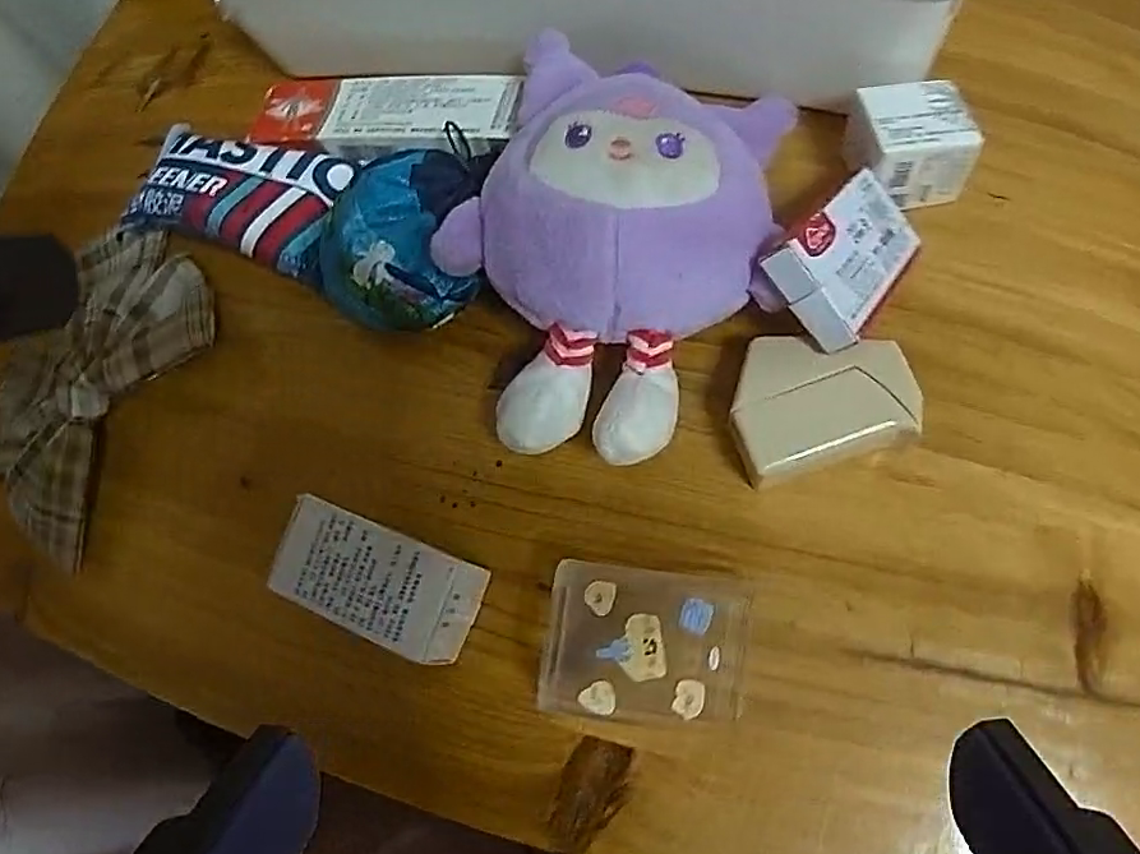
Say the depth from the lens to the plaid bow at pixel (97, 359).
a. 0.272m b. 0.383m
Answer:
a.
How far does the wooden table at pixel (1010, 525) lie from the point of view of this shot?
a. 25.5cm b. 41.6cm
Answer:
a.
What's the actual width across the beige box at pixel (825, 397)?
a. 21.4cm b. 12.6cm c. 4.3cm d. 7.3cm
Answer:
c.
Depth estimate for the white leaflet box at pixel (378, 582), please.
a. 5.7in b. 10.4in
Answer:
b.
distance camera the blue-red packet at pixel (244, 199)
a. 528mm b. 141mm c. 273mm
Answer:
c.
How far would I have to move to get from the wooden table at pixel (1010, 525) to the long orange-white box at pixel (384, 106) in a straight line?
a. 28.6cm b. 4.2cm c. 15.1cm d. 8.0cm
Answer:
a.
